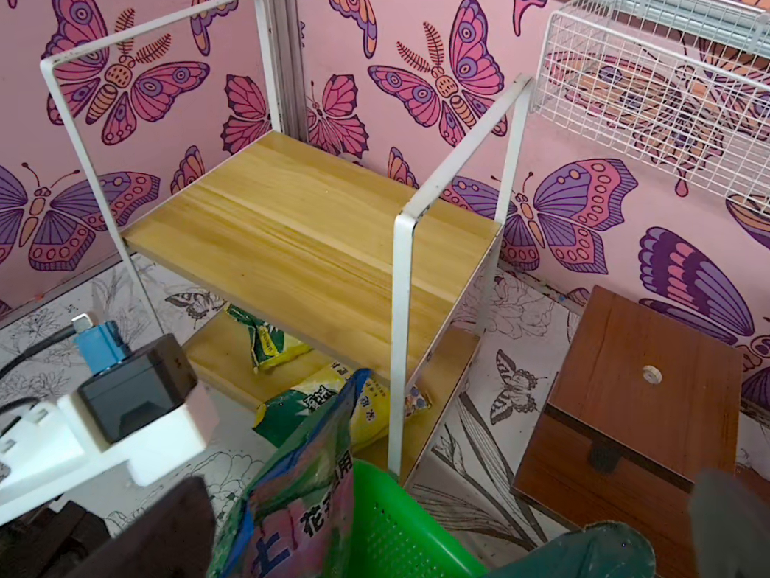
Prompt: Give the up/down error between the gripper's forward axis and the green basket at [411, 560], measured in the wrist camera view.
A: 33.1 centimetres up
B: 33.1 centimetres down
Response: B

Prompt: how far is the green basket at [411, 560] off the gripper centerline, left or right?
A: 3.9 centimetres to the right
B: 3.9 centimetres to the left
Response: B

Prompt: How far should the end effector advance along its axis to be level with the green basket at [411, 560]?
A: 35.2 centimetres
B: 18.9 centimetres
Response: B

